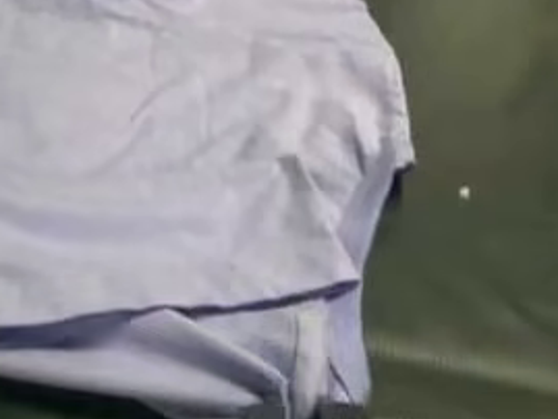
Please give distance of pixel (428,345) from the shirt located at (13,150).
approximately 20.6 cm
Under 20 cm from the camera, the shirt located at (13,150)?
nope
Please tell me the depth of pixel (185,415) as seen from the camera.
approximately 25.2 cm
